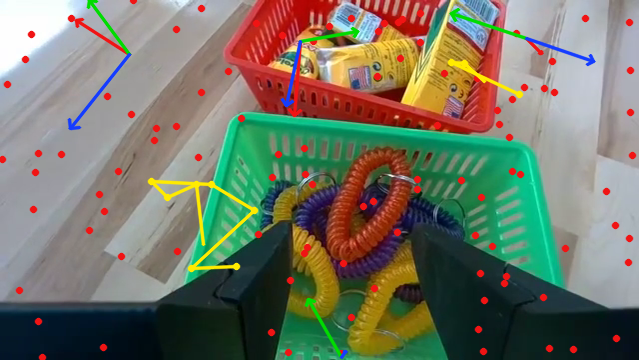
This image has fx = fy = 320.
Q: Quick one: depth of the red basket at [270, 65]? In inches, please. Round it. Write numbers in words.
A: Eight inches.
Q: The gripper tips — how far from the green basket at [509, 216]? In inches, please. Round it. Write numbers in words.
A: Four inches.
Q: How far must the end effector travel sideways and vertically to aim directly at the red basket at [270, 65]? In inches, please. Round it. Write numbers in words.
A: Left by two inches, then up by two inches.
